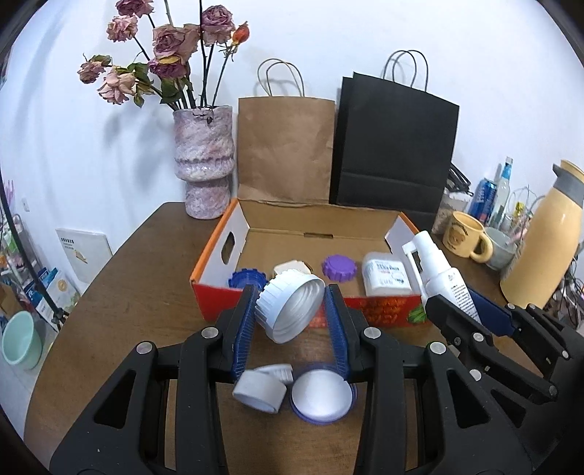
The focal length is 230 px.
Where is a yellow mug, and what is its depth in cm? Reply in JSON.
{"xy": [465, 235], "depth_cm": 38.7}
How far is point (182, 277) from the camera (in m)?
0.313
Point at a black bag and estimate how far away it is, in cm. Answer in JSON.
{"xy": [395, 145], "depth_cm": 38.2}
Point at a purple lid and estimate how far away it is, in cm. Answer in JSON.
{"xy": [338, 267], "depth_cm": 33.6}
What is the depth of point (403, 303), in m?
0.226
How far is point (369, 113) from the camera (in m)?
0.356
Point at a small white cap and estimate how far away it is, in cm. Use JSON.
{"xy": [260, 389], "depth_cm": 15.2}
